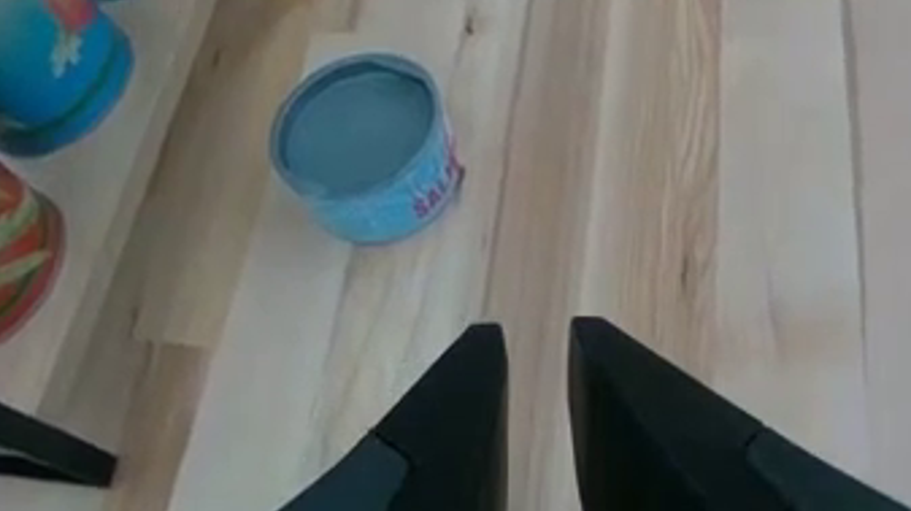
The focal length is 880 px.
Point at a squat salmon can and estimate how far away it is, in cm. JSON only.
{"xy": [366, 152], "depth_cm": 32.4}
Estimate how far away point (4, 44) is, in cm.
29.1
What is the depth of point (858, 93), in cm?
31.5
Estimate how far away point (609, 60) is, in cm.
34.8
